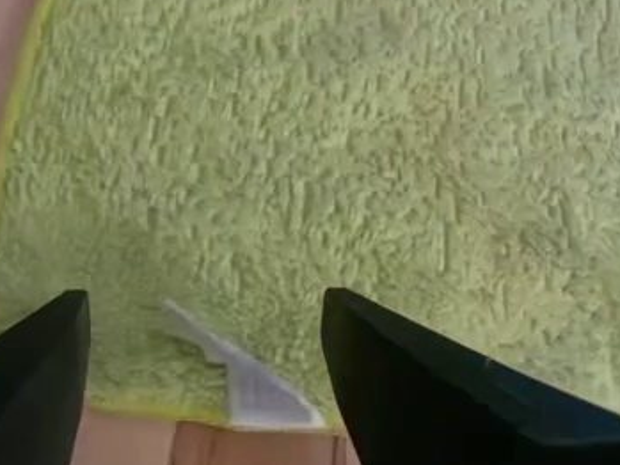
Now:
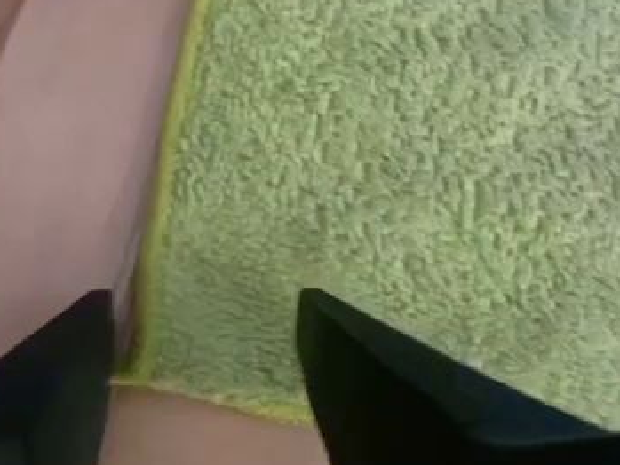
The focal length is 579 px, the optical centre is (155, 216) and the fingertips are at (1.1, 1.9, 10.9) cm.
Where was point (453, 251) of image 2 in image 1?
[283, 249]
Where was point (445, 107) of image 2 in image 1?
[281, 111]
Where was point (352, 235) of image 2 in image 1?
[181, 236]
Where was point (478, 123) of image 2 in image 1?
[313, 127]
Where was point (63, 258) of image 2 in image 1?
out of view
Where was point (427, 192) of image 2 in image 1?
[257, 194]
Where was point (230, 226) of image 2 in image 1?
[61, 226]
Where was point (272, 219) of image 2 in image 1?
[103, 220]
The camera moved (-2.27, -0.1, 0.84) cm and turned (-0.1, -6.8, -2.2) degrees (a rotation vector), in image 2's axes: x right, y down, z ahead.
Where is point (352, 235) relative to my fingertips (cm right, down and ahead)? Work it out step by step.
Match in image 1: (181, 236)
Lens distortion: small
With the camera's turn undone = (181, 236) rotated by (0.1, 6.8, 2.2) degrees = (250, 238)
Parallax in x = 250 − 352 = -102 px
Pixels from centre = 250 − 155 = 95 px
Depth = (focal length × move right − pixels from centre × move ahead) ÷ parallax = (579 × (-2.27) − 95 × 0.84) ÷ (-102) = (-1314.33 − 79.8) ÷ (-102) = -1394.13 ÷ (-102) = 13.7 cm
Right of the camera = (x − centre x) × depth ÷ focal length = (352 − 155) × 13.7 ÷ 579 = 4.7 cm
Down from the camera = (y − centre y) × depth ÷ focal length = (235 − 216) × 13.7 ÷ 579 = 0.4 cm
Offset = (right, down, depth) − fingertips = (4.7, 0.4, 13.7) − (1.1, 1.9, 10.9) = (3.6, -1.5, 2.8) cm
Between the fingers? no
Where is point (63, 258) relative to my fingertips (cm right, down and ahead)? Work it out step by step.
Match in image 1: out of view, so can't triangulate
Depth ≈ 12.5 cm
Right of the camera = (x − centre x) × depth ÷ focal length = (63 − 155) × 12.5 ÷ 579 = -2.0 cm
Down from the camera = (y − centre y) × depth ÷ focal length = (258 − 216) × 12.5 ÷ 579 = 0.9 cm
Offset = (right, down, depth) − fingertips = (-2.0, 0.9, 12.5) − (1.1, 1.9, 10.9) = (-3.1, -1.0, 1.6) cm
Between the fingers? no
